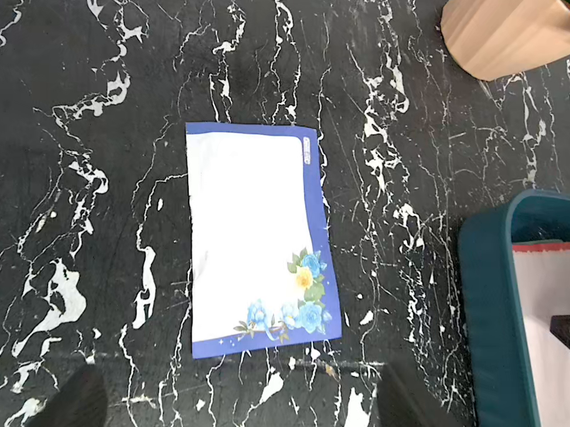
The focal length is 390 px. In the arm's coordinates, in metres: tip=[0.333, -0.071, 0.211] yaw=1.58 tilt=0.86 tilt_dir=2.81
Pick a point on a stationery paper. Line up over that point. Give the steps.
Stationery paper: at (266, 291)
Going straight down, the gripper lands at: (139, 334)
Error right in the image ≈ 0.092 m
Error up in the image ≈ 0.026 m
Image right, in the arm's axes = (cos(yaw), sin(yaw)) = (cos(1.58), sin(1.58)) = (-0.009, 1.000)
Image up, in the arm's axes = (-sin(yaw), cos(yaw)) = (-1.000, -0.009)
Move = error right · image right + error up · image up = 0.092 · (-0.009, 1.000) + 0.026 · (-1.000, -0.009) = (-0.027, 0.092) m
Target = tip + move = (0.333, -0.071) + (-0.027, 0.092) = (0.306, 0.021) m
Distance to move = √((-0.027)² + 0.092²) = 0.096 m
Already lined up (within 0.02 m)? 0.096 ≥ 0.02, so no
